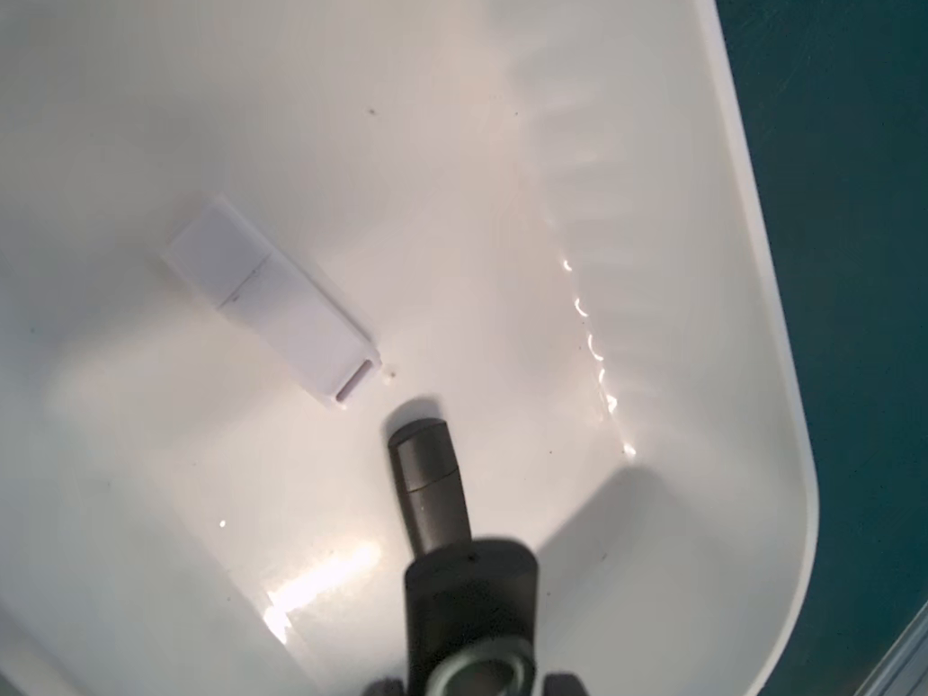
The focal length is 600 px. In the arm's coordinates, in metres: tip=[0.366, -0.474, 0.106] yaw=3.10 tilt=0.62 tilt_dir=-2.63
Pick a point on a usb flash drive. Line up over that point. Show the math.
Usb flash drive: pixel (467, 591)
Where the gripper would land: (483, 659)
Error right in the picture ≈ -0.007 m
Error up in the picture ≈ 0.018 m
Picture right, in the arm's axes = (cos(yaw), sin(yaw)) = (cos(3.10), sin(3.10)) = (-0.999, 0.042)
Picture up, in the arm's axes = (-sin(yaw), cos(yaw)) = (-0.042, -0.999)
Move = error right × picture right + error up × picture up = -0.007 × (-0.999, 0.042) + 0.018 × (-0.042, -0.999) = (0.006, -0.018) m
Goal = tip + move = (0.366, -0.474) + (0.006, -0.018) = (0.372, -0.492) m
Length of the move = √(0.006² + (-0.018)²) = 0.019 m
Lined up already (within 0.02 m)? 0.019 < 0.02, so yes
